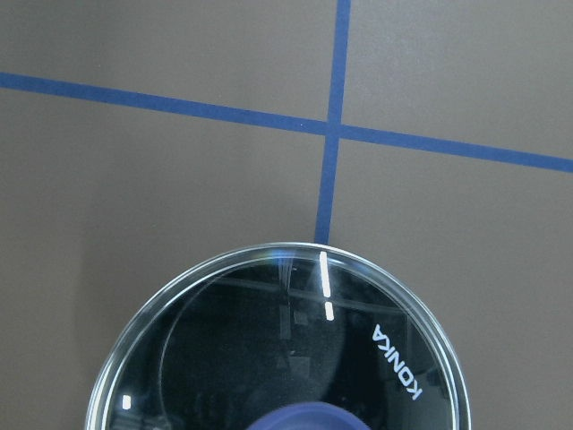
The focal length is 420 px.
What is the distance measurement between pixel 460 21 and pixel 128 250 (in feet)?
0.96

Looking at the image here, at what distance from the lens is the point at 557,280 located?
0.31 m

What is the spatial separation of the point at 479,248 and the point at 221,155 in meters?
0.20

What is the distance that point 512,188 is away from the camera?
30.7 centimetres

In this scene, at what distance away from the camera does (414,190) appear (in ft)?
0.98

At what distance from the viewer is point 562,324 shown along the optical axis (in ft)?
1.00

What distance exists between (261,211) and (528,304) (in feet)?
0.68

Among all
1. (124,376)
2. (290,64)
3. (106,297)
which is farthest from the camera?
(290,64)

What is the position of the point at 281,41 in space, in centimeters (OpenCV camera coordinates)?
(-0.3, -12.4, 29.4)

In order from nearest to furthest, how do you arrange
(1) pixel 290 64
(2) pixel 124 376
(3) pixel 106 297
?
(2) pixel 124 376
(3) pixel 106 297
(1) pixel 290 64

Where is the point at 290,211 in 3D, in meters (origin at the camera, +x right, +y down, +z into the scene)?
(0.003, -0.003, 0.286)

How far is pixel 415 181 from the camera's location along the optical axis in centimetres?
29.9

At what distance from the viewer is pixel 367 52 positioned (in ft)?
0.99

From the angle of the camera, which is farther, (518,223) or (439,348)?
(518,223)

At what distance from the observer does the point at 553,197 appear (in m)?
0.31

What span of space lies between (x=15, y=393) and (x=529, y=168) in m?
0.38

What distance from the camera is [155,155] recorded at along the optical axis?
0.914ft

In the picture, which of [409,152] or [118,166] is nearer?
[118,166]

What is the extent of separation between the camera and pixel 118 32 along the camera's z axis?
0.28 m

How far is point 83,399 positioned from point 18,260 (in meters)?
0.10

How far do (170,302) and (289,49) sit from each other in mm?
191

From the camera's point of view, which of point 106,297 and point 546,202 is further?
point 546,202

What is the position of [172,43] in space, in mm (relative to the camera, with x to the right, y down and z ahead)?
(-78, -119, 285)
